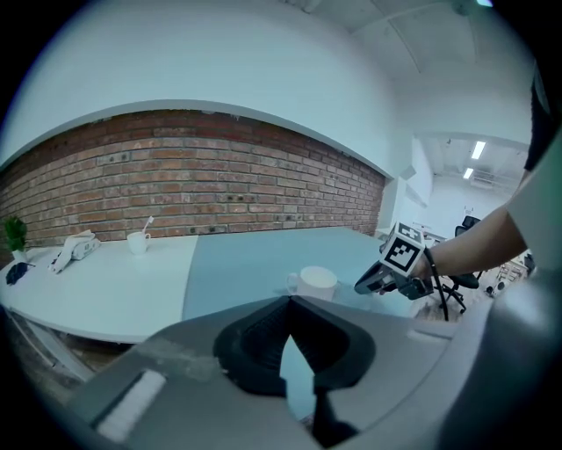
From where this photo was taken, how far away is the surface at [183, 302], in m? Leave out the unit. 0.243
Next: the surface at [200, 201] or the surface at [328, 149], which is closer to the camera? surface at [200, 201]
Compared with the surface at [216, 264], is the surface at [382, 286] closer to the camera? Return a boolean. True
